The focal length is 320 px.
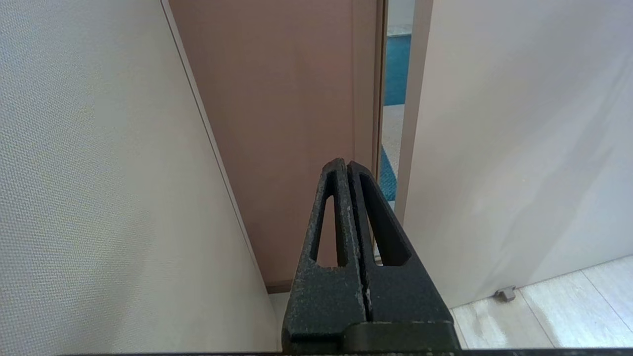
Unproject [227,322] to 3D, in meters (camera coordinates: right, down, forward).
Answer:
(-0.135, 0.214, 0.497)

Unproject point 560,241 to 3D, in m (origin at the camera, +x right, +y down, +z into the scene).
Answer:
(0.576, 0.137, 0.754)

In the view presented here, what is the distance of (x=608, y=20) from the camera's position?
398 millimetres

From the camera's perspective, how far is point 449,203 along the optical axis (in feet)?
1.857

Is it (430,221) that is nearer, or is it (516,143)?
(516,143)

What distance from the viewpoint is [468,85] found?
41.8cm

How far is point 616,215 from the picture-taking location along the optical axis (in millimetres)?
733

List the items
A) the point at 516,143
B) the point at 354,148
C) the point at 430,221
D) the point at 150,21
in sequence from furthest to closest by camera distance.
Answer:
1. the point at 354,148
2. the point at 430,221
3. the point at 516,143
4. the point at 150,21

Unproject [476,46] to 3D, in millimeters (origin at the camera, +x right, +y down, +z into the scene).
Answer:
(194, -164, 386)

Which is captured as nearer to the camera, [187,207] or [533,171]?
[187,207]

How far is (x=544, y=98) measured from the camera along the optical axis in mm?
457

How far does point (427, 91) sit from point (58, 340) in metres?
0.424

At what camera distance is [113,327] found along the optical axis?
24.1cm

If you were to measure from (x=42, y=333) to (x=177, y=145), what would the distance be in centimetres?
23.7

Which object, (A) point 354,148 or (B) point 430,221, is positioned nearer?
(B) point 430,221

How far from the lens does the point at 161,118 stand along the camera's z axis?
345 millimetres

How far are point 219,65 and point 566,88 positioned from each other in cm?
52.2

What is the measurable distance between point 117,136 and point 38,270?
0.122m

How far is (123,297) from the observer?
0.839ft

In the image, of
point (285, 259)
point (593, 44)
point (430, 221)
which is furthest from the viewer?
point (285, 259)

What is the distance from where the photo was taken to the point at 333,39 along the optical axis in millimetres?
526

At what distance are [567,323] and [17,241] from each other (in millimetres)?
1084

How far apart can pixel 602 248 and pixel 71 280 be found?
111.1 cm
